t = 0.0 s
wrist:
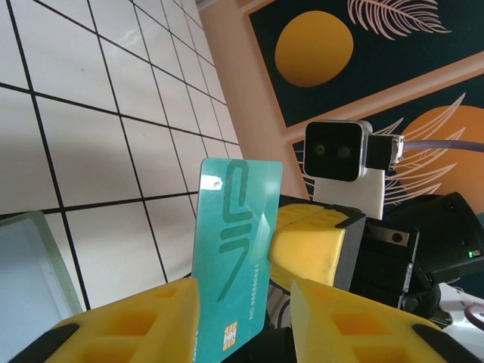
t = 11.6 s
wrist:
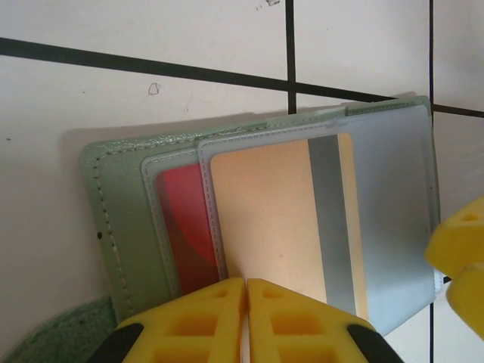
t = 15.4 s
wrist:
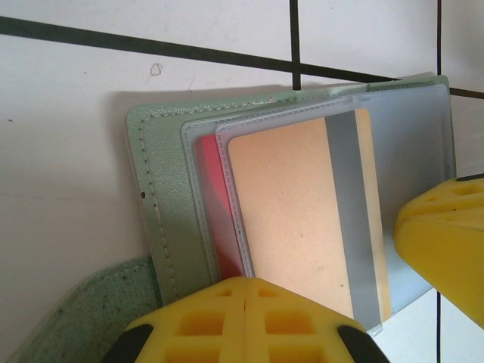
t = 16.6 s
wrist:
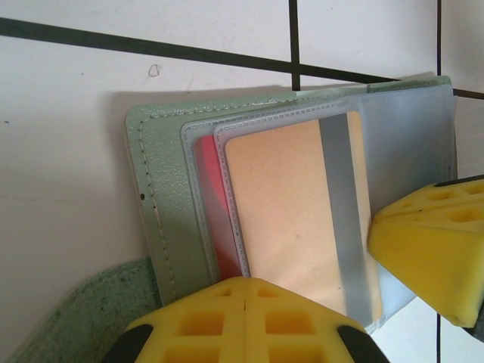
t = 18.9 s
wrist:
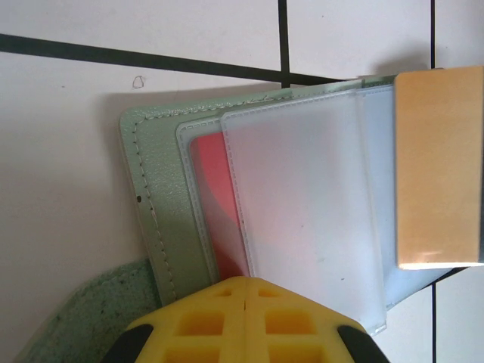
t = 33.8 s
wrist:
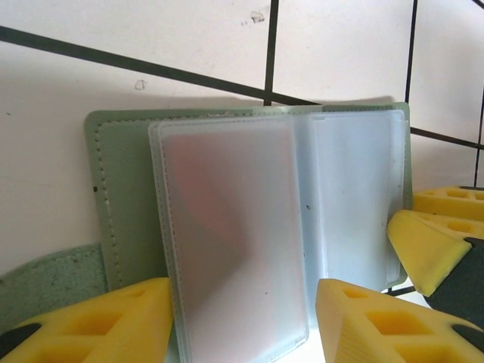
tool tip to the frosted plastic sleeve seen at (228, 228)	0.02 meters
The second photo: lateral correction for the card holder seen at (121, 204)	left by 0.03 meters
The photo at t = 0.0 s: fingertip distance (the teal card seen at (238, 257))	0.03 meters
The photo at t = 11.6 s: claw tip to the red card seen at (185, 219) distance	0.03 meters
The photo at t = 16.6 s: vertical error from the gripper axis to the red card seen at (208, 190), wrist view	up by 0.03 meters
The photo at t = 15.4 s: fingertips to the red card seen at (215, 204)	0.03 meters
